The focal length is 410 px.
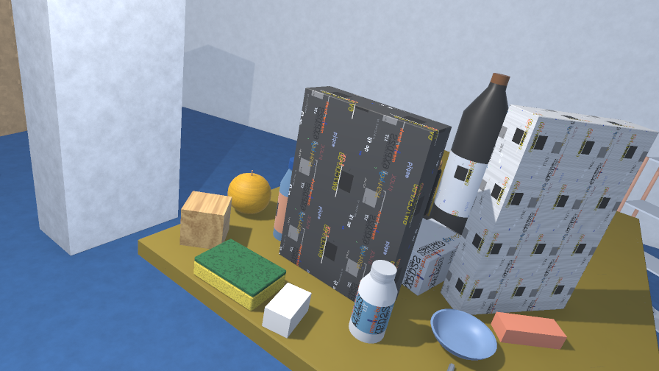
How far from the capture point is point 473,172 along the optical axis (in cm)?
76.0

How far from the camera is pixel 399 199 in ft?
1.602

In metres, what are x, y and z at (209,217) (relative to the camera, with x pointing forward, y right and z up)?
(0.597, -0.177, -0.047)

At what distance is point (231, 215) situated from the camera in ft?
2.364

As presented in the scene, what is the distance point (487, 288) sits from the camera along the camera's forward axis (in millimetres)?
575

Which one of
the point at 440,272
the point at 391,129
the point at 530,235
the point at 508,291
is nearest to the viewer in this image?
the point at 391,129

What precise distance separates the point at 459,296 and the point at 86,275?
1781mm

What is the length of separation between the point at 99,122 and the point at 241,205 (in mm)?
1408

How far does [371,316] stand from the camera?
1.601ft

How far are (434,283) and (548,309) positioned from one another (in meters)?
0.186

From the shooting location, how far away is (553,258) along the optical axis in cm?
58.5

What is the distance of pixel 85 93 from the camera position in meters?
1.681

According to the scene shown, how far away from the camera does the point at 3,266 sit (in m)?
1.762

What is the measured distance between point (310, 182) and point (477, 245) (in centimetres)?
24.5

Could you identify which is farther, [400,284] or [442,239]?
[442,239]

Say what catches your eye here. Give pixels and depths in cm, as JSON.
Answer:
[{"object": "bottle", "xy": [373, 302], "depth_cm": 48.0}, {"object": "sponge", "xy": [240, 273], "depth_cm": 53.5}, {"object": "cube", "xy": [204, 220], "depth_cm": 59.9}, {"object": "box", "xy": [358, 186], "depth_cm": 51.9}]

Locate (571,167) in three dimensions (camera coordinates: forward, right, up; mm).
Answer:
(513, 307, 23)

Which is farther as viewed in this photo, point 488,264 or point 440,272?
point 440,272
